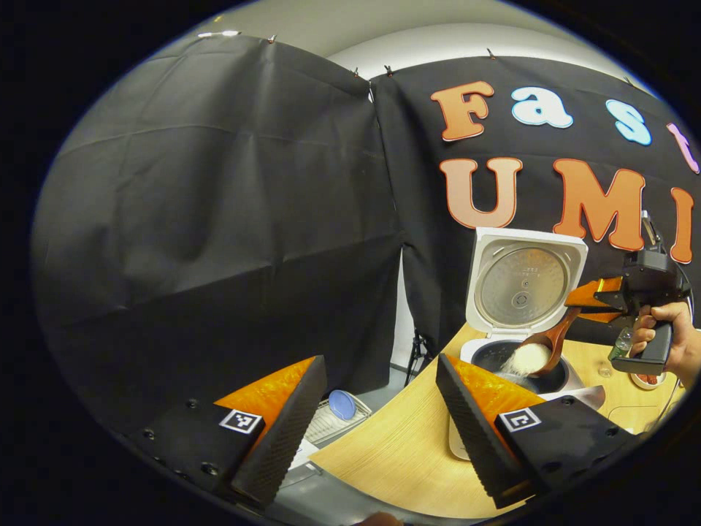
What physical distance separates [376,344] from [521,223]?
37.75 inches

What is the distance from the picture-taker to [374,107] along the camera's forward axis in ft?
3.244

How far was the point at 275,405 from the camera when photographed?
8.4cm

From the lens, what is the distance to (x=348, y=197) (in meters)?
0.788

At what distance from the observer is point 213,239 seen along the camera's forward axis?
0.428 m

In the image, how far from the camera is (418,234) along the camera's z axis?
3.444 feet

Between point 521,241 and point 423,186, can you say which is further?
point 423,186

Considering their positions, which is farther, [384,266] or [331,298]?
[384,266]

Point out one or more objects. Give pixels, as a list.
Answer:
- wooden spoon (542,351)
- wooden table (405,452)

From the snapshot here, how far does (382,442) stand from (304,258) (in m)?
0.543

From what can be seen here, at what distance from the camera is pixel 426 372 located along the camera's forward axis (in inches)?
21.75

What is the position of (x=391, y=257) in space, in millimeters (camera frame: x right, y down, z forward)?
(179, -28, 1024)

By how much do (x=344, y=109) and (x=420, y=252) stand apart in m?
0.832

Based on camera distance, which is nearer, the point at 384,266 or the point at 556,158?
the point at 556,158

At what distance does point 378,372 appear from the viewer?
1253 millimetres

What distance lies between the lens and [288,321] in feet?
2.015

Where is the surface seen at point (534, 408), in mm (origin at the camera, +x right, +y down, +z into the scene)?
(72, 68, 54)

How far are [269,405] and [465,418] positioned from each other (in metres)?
0.091
